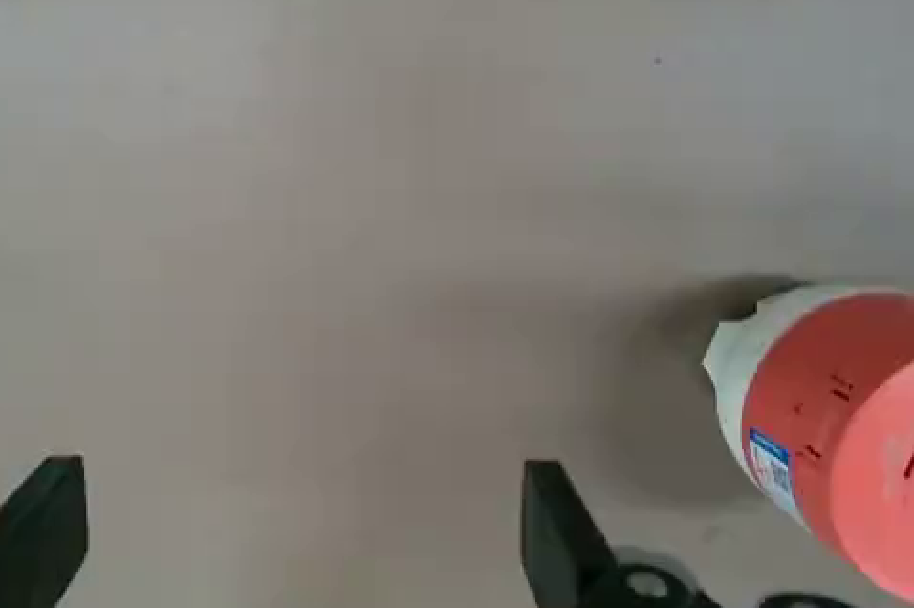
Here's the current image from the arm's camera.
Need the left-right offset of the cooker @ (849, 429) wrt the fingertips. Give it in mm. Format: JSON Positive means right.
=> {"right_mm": 291}
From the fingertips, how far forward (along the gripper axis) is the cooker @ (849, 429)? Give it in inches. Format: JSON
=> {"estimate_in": 10.2}
